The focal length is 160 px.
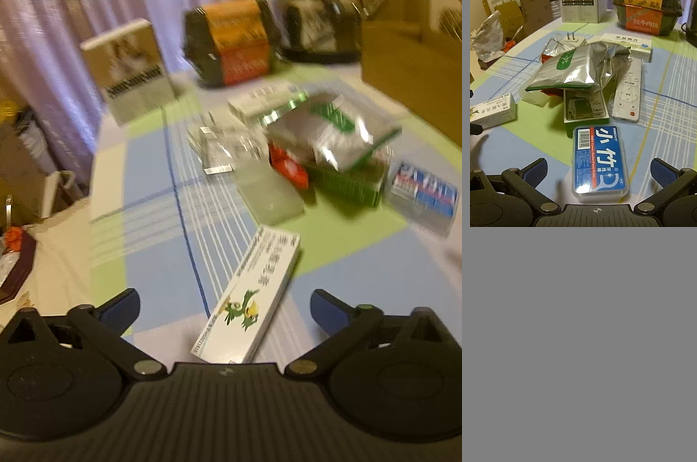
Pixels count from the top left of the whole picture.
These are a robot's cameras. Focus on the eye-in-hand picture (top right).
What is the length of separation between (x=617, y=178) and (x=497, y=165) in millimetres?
162

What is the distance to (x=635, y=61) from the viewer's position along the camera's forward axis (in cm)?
29.5

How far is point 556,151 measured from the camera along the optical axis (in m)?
0.21

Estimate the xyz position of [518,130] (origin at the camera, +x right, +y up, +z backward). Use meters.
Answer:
(-0.098, -0.025, -0.236)

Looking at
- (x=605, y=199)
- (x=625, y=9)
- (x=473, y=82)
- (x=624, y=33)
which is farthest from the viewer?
(x=624, y=33)

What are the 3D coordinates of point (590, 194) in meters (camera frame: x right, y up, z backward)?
(0.006, -0.076, -0.144)

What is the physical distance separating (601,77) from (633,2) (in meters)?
0.30

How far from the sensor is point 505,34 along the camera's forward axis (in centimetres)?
105.0

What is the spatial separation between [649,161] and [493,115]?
0.23 metres

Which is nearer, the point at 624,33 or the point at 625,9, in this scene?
the point at 625,9

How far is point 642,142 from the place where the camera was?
20.5 centimetres

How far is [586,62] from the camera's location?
17.5cm

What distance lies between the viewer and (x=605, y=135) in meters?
0.18

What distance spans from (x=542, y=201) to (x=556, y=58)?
0.580ft

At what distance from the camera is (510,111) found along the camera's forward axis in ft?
0.78

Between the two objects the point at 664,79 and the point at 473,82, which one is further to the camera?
the point at 473,82

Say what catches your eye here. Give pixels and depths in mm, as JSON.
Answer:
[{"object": "silver pouch", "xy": [571, 66], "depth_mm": 179}, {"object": "plug adapter", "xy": [573, 39], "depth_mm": 350}, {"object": "blue-labelled floss box", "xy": [601, 161], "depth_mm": 160}, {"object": "white medicine box", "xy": [630, 43], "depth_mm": 334}, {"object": "white remote", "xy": [628, 90], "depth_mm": 251}, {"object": "white product carton", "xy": [580, 0], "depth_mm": 438}]

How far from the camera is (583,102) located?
219mm
